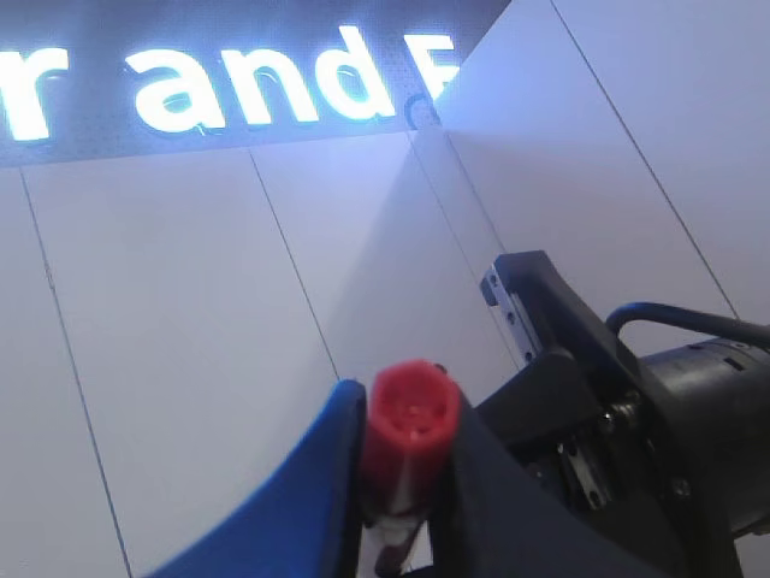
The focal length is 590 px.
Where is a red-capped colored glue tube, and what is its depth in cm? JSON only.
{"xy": [413, 422], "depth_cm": 7.6}
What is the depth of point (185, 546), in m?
0.832
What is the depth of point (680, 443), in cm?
16.3
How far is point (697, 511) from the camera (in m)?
0.158
